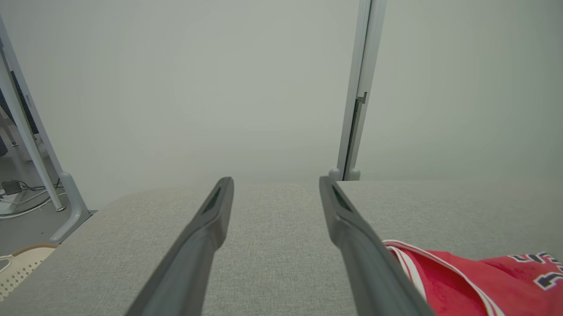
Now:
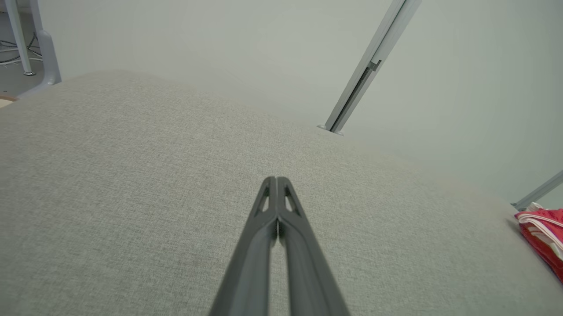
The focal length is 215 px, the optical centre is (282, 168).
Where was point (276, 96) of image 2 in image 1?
[280, 158]
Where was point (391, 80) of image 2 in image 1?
[385, 104]
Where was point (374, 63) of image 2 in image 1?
[361, 96]
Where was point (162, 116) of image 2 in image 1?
[168, 241]
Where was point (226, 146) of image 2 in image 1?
[237, 254]
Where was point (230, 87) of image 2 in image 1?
[235, 165]
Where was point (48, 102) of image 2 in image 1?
[61, 265]
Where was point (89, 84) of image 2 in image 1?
[99, 227]
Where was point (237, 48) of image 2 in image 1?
[230, 130]
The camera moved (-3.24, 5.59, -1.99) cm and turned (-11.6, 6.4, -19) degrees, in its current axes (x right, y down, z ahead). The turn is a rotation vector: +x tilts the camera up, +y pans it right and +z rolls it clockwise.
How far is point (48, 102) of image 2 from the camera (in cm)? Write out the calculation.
Same point in image 1: (61, 265)
Lens distortion: too large to triangulate
Depth ~ 25.6 cm
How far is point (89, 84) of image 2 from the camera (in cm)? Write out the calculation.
Same point in image 1: (99, 227)
Lens distortion: too large to triangulate
Depth ~ 31.3 cm
